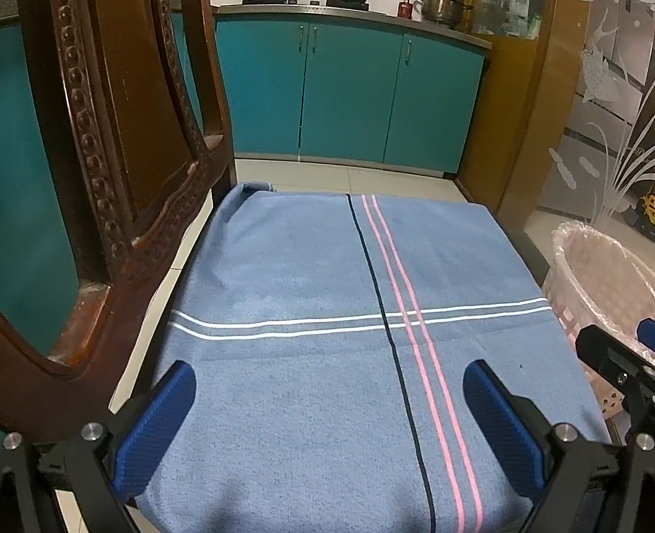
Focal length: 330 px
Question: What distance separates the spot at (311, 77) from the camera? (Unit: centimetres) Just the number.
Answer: 129.6

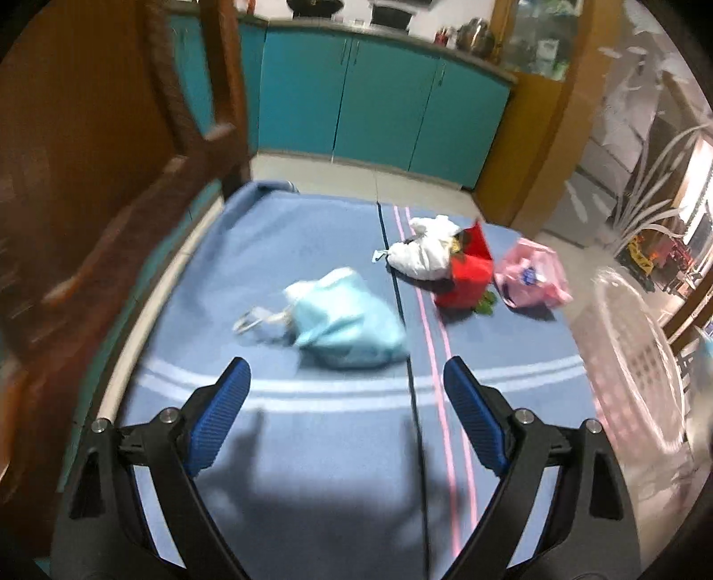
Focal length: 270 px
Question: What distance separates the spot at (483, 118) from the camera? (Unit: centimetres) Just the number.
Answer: 108.6

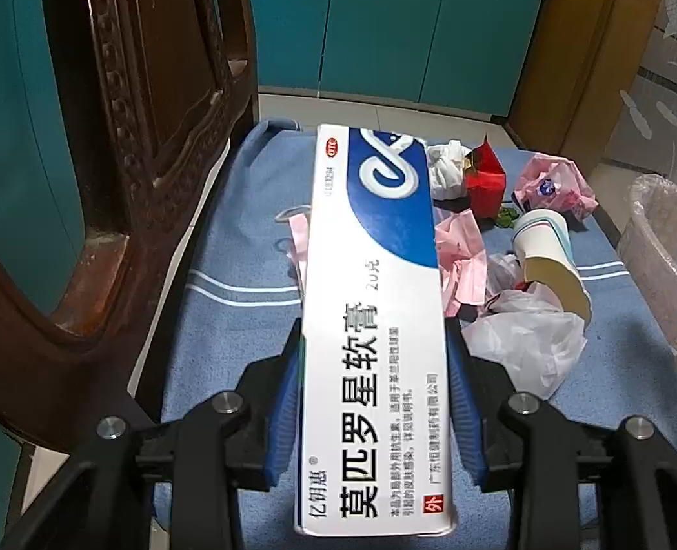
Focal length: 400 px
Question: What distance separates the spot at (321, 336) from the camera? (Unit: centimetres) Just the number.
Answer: 10.6

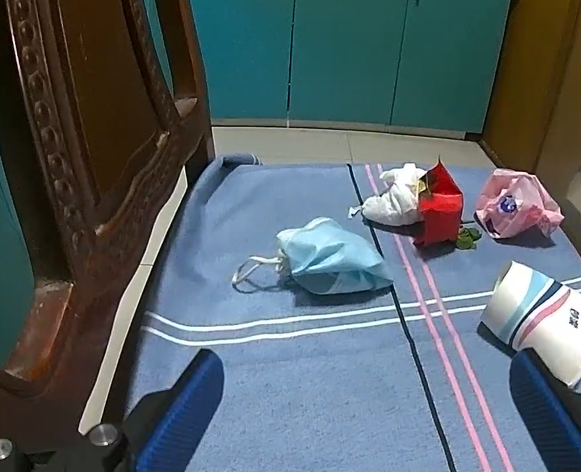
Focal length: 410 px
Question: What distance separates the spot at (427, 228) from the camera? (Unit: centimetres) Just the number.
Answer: 32.4

